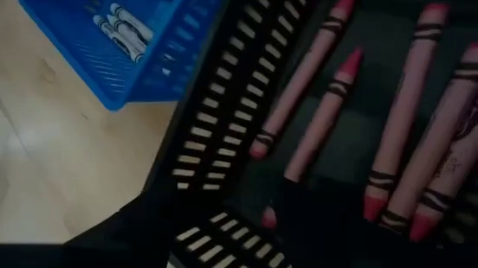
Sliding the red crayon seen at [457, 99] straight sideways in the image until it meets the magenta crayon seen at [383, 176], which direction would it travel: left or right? Left.
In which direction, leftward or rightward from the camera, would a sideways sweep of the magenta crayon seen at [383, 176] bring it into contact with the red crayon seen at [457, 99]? Rightward.
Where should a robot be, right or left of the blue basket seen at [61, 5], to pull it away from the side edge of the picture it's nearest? Right.
